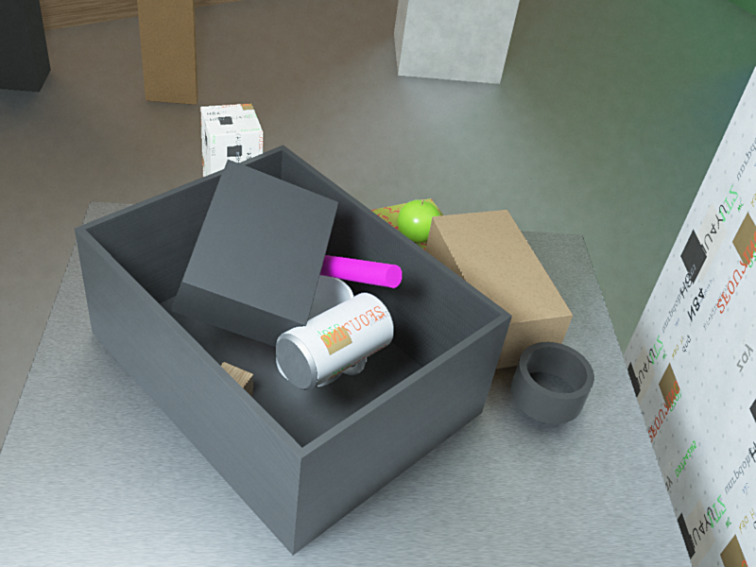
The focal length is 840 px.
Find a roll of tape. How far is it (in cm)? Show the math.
Position in the image: (559, 367)
Opposite edges: (540, 420), (565, 345)
Apparent size = sqrt((565 - 540)**2 + (420 - 345)**2) = 79 px
True size ~ 10.4 cm
Distance = focal length * true size / apparent size = 840 * 10.4 / 79 = 110.6 cm
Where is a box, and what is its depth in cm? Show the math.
Position in the image: (257, 255)
Opposite edges: (233, 331), (288, 183)
Apparent size = sqrt((288 - 233)**2 + (331 - 183)**2) = 158 px
True size ~ 18.1 cm
Distance = focal length * true size / apparent size = 840 * 18.1 / 158 = 96.2 cm
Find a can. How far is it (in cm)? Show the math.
Position in the image: (335, 341)
Opposite edges: (282, 369), (389, 313)
Apparent size = sqrt((389 - 282)**2 + (369 - 313)**2) = 121 px
True size ~ 13.2 cm
Distance = focal length * true size / apparent size = 840 * 13.2 / 121 = 91.6 cm
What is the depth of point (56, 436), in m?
0.94
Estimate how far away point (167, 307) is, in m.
1.10
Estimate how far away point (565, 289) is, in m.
1.23
